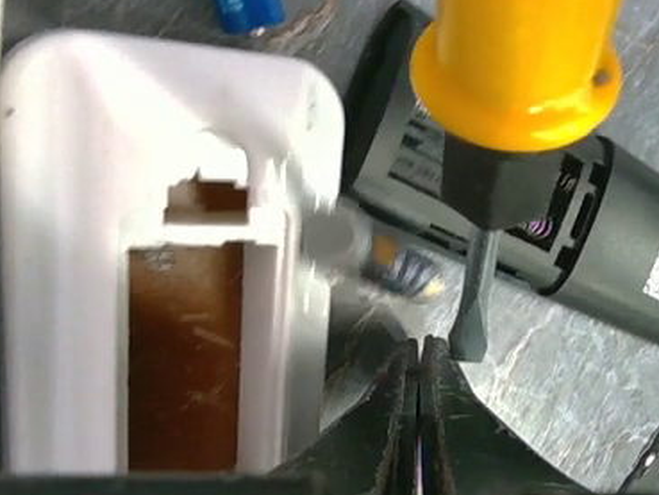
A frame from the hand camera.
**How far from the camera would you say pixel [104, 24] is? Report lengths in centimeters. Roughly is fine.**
11 cm from the camera.

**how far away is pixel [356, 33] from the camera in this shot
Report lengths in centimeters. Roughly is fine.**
Looks like 13 cm.

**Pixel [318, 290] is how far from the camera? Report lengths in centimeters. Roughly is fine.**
12 cm or so.

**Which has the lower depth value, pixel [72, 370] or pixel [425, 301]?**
Pixel [72, 370], I think.

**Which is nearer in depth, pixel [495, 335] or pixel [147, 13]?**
Looks like pixel [147, 13].

